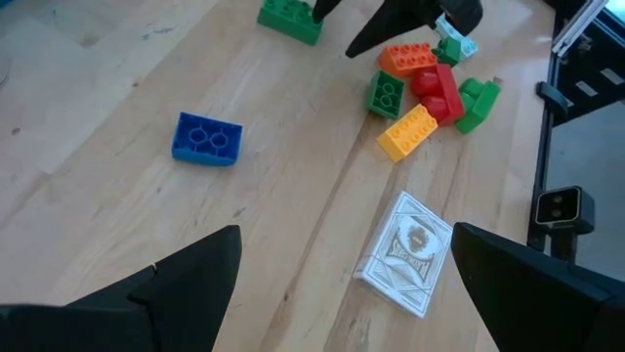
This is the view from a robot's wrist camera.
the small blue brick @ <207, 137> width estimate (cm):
4.9
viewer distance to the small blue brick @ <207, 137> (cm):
25.1
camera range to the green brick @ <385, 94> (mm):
324
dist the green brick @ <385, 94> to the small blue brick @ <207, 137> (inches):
7.1
